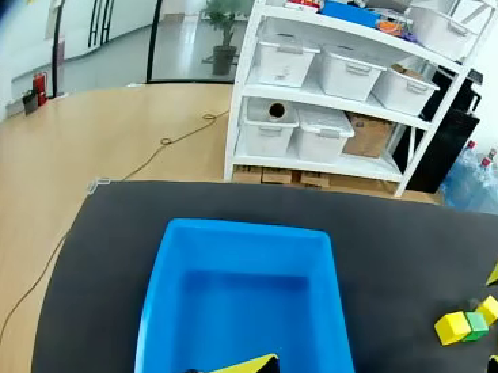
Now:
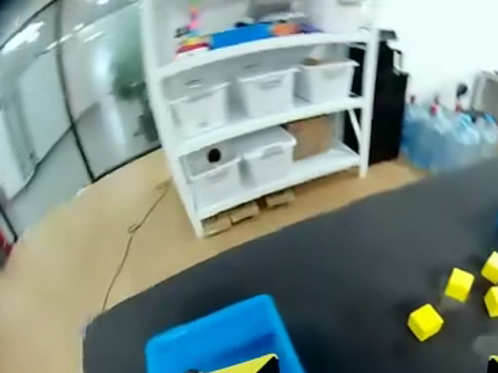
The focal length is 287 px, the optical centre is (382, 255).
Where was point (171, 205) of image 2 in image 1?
[211, 138]
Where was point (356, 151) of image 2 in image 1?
[401, 169]
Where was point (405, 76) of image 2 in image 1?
[474, 121]
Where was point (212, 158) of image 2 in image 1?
[273, 111]
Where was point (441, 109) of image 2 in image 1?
[492, 165]
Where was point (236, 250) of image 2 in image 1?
[289, 189]
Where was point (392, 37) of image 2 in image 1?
[478, 80]
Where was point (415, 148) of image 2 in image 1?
[454, 191]
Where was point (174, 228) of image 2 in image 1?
[205, 159]
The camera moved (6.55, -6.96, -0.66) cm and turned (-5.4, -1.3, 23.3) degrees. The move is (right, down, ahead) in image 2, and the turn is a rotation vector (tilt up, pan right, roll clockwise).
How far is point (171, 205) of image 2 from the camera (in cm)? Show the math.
In image 1: (211, 138)
Lens distortion: too large to triangulate
Estimated depth ~ 150.4 cm
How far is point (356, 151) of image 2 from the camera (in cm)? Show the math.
In image 1: (401, 169)
Lens distortion: too large to triangulate
Estimated depth ~ 179.9 cm
